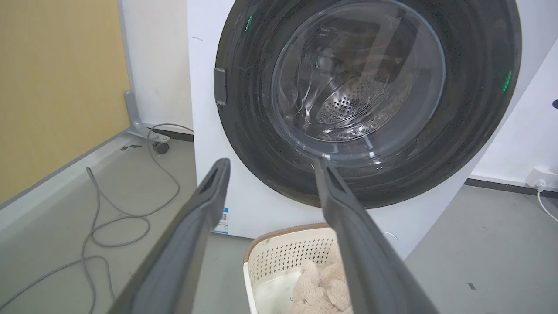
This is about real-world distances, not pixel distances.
The Euclidean distance from the spot at (x=414, y=39) to the spot at (x=56, y=225) measures 103.3 cm.
In camera coordinates, the spot at (x=374, y=72) has a depth of 40.7 cm.
When the spot at (x=307, y=301) and the spot at (x=136, y=76) are compared by distance to the camera, the closer is the spot at (x=307, y=301).
The camera depth at the spot at (x=369, y=69) is 40.5 cm.
The straight-line distance between the spot at (x=284, y=296) and the spot at (x=136, y=76) is 106.4 cm.
The estimated depth of the spot at (x=414, y=39) from the camera is 35.1 cm.
The straight-line distance between the spot at (x=374, y=72) and the spot at (x=307, y=301) is 46.3 cm.
